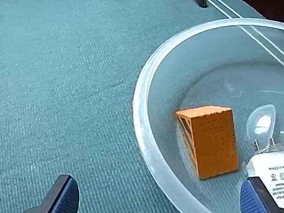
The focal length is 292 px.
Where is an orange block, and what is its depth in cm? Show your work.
Location: (209, 140)
Opposite edges: (187, 146), (235, 134)
Apparent size = sqrt((235 - 187)**2 + (146 - 134)**2) = 49 px
Actual size ~ 3.3 cm
Distance from the camera = focal length * actual size / apparent size = 292 * 3.3 / 49 = 19.7 cm
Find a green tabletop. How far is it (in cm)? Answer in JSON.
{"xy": [5, 75], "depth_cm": 25.0}
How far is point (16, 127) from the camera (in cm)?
21.0
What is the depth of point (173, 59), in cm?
23.3
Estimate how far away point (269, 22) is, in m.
0.267
